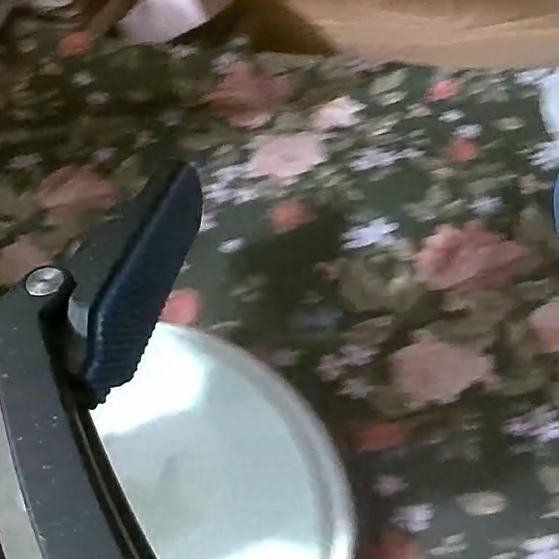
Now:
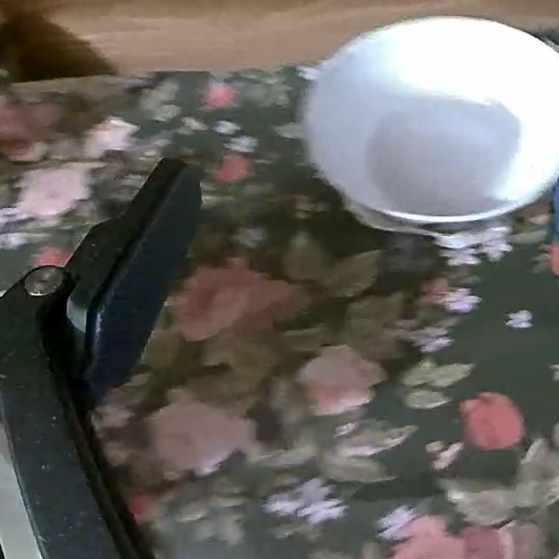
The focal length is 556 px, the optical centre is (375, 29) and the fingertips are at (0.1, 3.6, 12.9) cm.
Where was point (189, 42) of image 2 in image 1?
[416, 38]
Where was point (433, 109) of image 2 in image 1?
out of view
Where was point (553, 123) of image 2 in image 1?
out of view
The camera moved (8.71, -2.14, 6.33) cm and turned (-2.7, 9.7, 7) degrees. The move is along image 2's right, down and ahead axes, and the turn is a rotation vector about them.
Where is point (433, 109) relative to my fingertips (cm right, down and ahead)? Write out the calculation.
Same point in image 1: out of view, so can't triangulate
Depth ≈ 31.9 cm
Right of the camera = (x − centre x) × depth / focal length = (433 − 375) × 31.9 / 556 = 3.3 cm
Down from the camera = (y − centre y) × depth / focal length = (109 − 29) × 31.9 / 556 = 4.6 cm
Offset = (right, down, depth) − fingertips = (3.3, 4.6, 31.9) − (0.1, 3.6, 12.9) = (3.2, 1.0, 19.0) cm
Between the fingers? no
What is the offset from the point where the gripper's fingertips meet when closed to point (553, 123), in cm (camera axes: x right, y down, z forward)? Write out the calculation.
Same point in image 1: out of view, so can't triangulate
Depth ≈ 27.3 cm
Right of the camera ≈ 9.1 cm
Down from the camera ≈ 4.8 cm
Offset = (right, down, depth) − fingertips = (9.1, 4.8, 27.3) − (0.1, 3.6, 12.9) = (9.0, 1.2, 14.4) cm
Between the fingers? no
